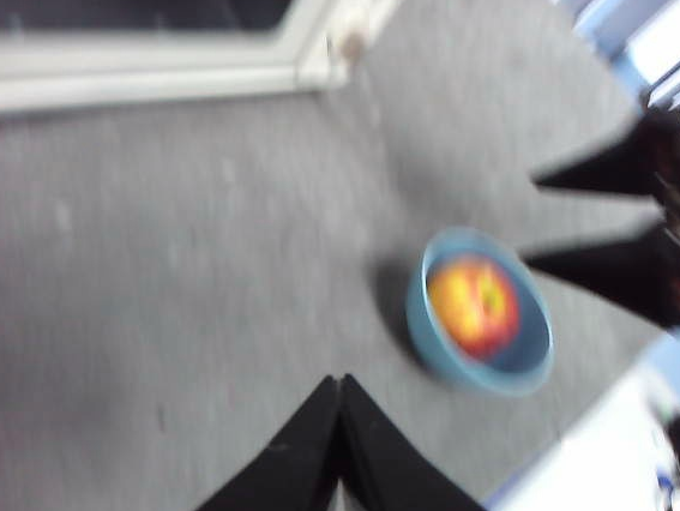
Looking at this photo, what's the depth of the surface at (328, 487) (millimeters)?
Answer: 112 mm or so.
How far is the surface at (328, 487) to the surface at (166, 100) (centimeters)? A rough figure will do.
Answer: About 39 cm.
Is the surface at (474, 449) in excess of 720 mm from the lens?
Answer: no
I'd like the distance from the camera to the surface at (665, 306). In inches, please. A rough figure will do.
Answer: That's 11 in.
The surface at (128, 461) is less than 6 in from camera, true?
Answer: no
